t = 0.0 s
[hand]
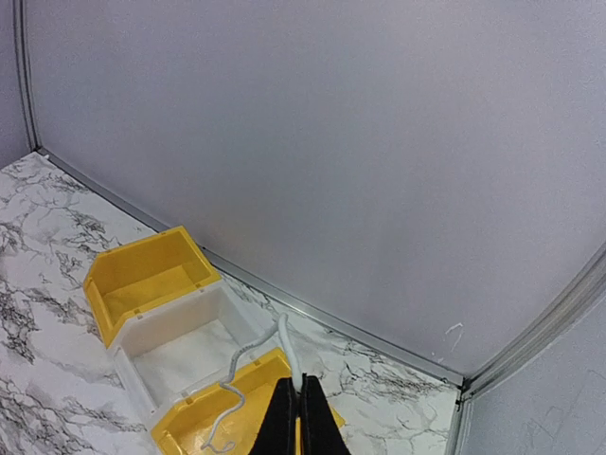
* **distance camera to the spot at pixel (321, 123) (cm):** 36.4
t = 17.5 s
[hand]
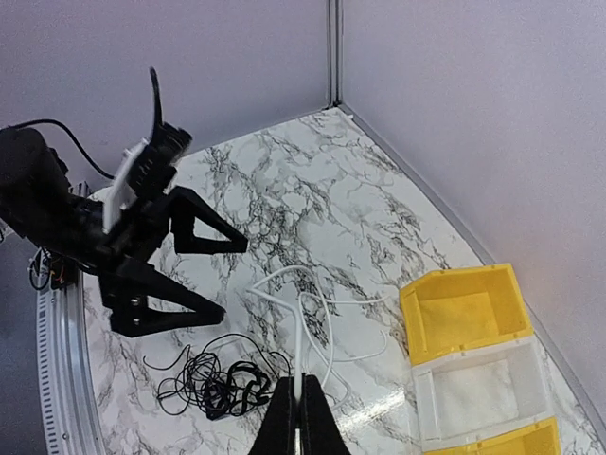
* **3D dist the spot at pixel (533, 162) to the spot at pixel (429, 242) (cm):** 23.8
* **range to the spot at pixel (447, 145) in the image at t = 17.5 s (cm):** 55.4
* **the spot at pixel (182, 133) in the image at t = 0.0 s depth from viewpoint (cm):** 46.2
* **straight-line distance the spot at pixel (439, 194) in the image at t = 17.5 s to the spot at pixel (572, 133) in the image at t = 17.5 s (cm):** 33.7
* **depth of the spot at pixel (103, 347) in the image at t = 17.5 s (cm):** 46.7
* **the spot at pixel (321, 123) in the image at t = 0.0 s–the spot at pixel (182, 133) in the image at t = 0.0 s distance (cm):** 22.4
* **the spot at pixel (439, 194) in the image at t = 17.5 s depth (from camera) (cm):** 62.9
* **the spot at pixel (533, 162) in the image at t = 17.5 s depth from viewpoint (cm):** 38.2
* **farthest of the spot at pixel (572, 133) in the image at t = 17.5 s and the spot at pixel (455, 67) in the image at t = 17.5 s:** spot at pixel (455, 67) in the image at t = 17.5 s
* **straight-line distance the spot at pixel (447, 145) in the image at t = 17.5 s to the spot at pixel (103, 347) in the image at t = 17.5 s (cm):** 71.3
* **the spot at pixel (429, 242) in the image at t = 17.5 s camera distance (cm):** 55.7
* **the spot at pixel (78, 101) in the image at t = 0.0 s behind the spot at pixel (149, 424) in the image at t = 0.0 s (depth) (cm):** 25.0
